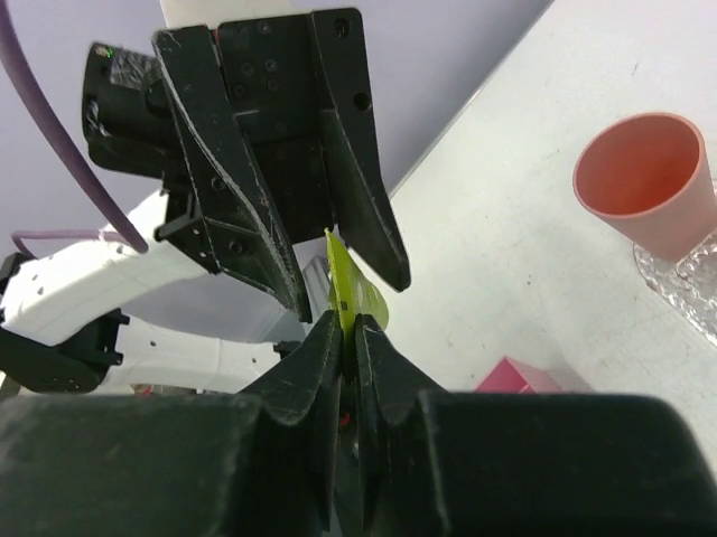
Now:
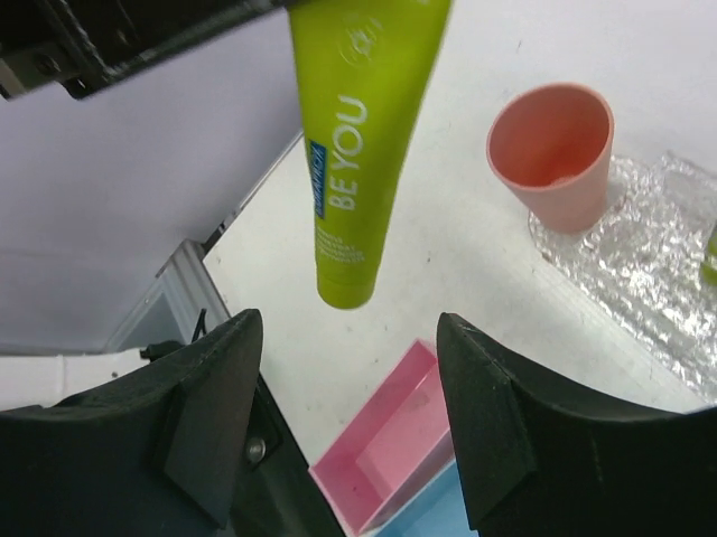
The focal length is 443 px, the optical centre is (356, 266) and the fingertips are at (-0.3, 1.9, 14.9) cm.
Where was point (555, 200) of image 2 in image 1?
[647, 226]
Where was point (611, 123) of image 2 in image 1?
[700, 149]
